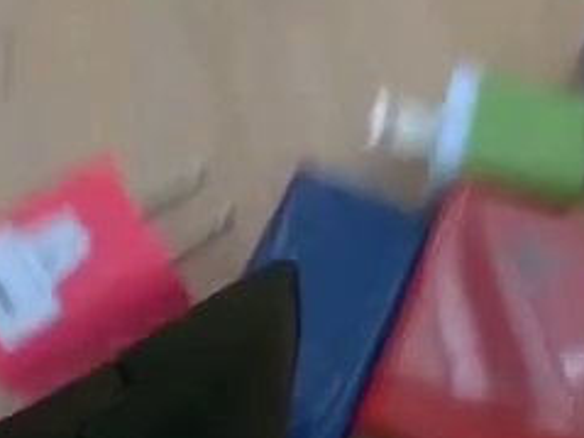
lens-to-pixel [265, 30] distance	21 cm
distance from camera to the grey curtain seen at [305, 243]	Not found
pixel [162, 426] observed depth	7 cm
blue block position in the image	[343, 311]
